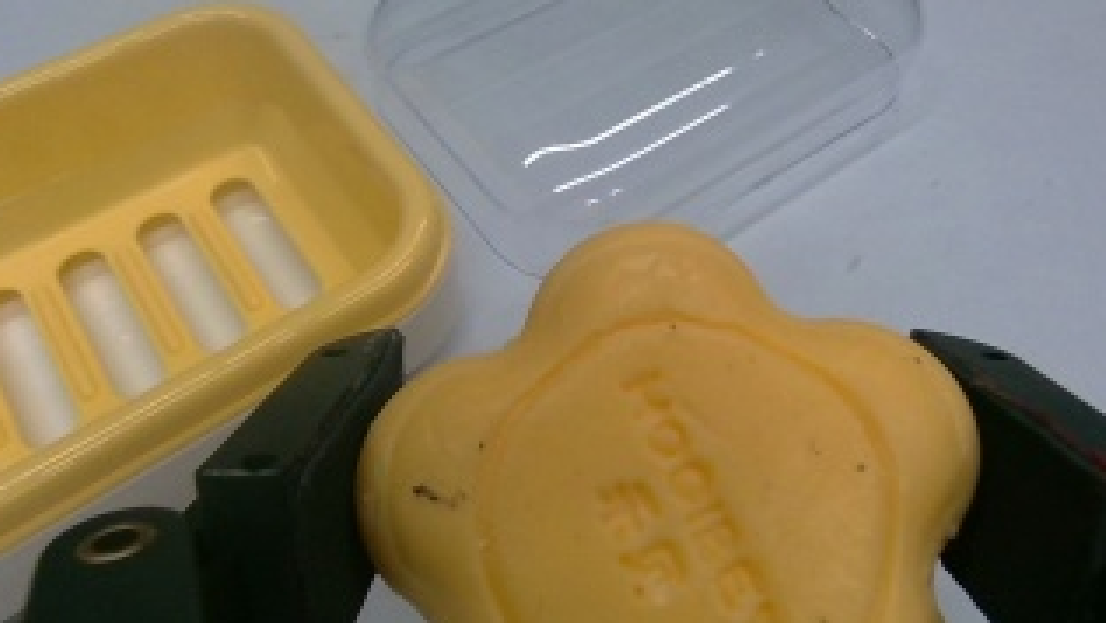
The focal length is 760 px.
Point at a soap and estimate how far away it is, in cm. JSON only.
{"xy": [666, 484], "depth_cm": 6.6}
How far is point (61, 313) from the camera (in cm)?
15.8
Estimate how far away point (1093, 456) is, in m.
0.069
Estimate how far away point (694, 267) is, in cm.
7.5
